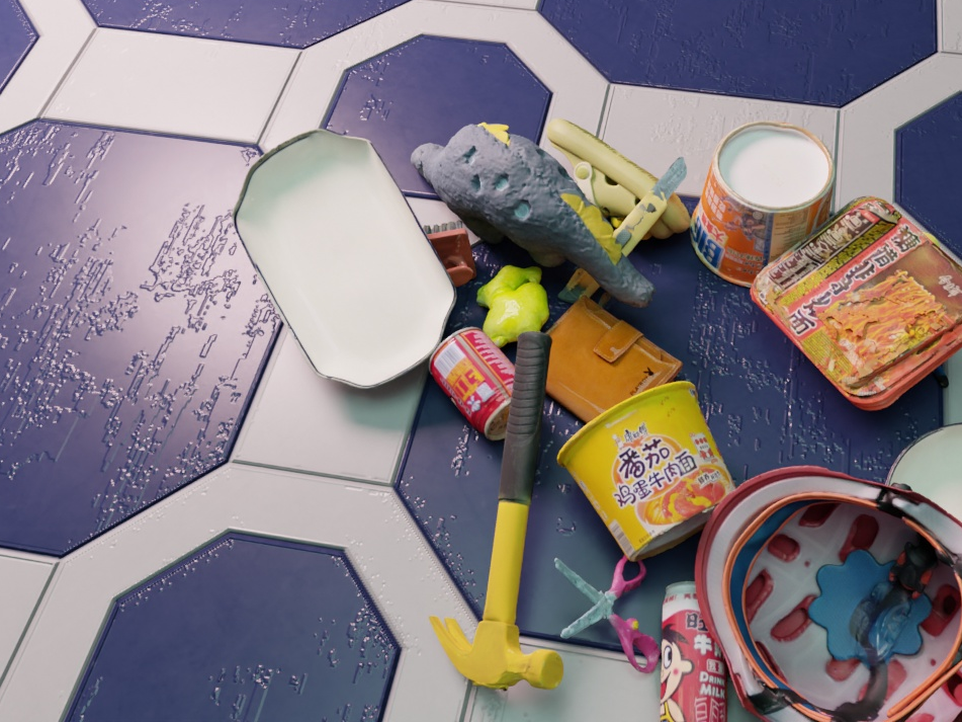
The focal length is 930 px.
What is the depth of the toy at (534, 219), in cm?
93.8
